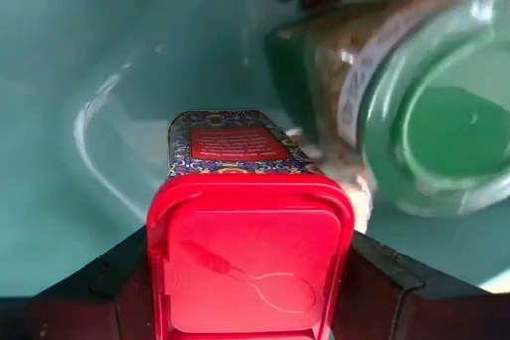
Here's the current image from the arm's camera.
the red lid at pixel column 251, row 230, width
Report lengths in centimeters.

About 4.2 cm across.

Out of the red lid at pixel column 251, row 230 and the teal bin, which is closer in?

Pretty sure it's the red lid.

